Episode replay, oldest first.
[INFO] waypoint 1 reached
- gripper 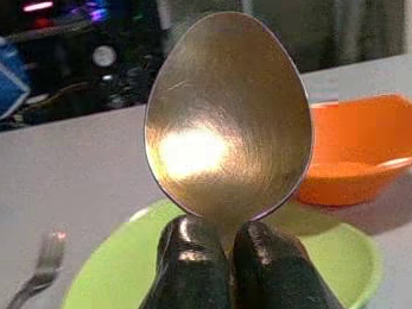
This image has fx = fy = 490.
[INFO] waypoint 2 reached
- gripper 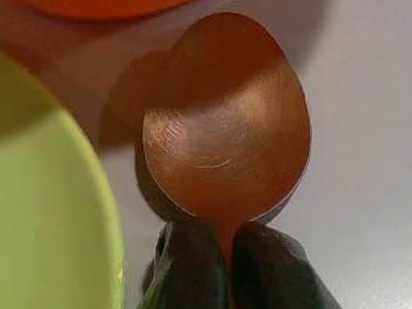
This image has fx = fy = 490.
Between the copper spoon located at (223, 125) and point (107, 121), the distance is 0.035 meters.
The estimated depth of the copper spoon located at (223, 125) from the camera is 0.116 meters.
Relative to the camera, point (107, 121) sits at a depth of 0.132 meters.
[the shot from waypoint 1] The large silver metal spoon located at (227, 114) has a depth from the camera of 0.126 meters.
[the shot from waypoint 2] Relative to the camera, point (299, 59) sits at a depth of 0.136 meters.
